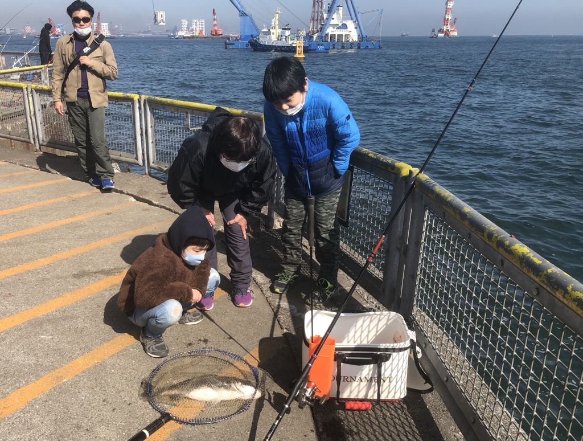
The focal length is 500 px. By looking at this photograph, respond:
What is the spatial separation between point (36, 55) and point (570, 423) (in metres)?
22.8

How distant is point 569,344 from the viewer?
583cm

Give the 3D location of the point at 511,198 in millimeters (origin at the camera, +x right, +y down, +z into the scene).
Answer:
(5272, -525, 12094)

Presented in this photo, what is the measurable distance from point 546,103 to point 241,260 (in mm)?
26601

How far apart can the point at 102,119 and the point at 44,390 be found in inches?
148

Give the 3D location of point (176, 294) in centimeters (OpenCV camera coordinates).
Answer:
(-69, 45, 306)

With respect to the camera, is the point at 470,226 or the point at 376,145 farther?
the point at 376,145

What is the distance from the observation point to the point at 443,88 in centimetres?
3447

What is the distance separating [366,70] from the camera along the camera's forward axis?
2095 inches

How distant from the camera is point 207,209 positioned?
3.69m

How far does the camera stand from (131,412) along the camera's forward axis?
107 inches

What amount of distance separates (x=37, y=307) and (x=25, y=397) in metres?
0.99

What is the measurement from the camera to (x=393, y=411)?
2.86m

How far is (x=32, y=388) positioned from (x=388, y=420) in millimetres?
2003

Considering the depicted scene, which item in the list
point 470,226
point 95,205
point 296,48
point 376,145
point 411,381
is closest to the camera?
point 470,226

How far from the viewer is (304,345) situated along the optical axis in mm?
2867

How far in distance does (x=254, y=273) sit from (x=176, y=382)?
1510 mm

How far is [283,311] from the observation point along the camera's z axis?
3.78m

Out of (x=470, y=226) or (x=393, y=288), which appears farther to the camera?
(x=393, y=288)

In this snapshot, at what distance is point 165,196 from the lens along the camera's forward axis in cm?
585

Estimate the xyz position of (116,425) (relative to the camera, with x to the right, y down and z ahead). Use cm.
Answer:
(-91, 106, 262)

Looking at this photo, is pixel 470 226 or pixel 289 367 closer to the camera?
pixel 470 226

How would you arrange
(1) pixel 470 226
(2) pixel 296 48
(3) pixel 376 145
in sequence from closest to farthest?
(1) pixel 470 226, (3) pixel 376 145, (2) pixel 296 48
